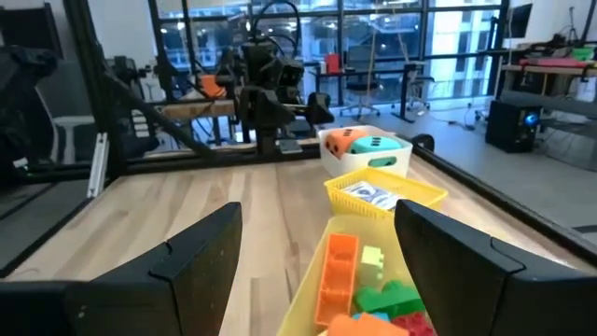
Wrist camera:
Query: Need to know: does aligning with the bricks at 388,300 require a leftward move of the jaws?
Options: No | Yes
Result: No
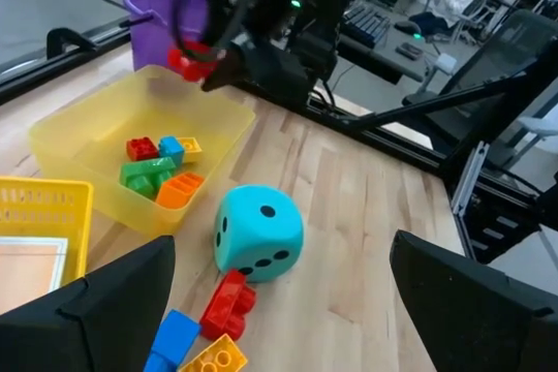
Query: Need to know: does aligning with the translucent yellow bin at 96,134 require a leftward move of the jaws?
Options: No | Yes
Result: Yes
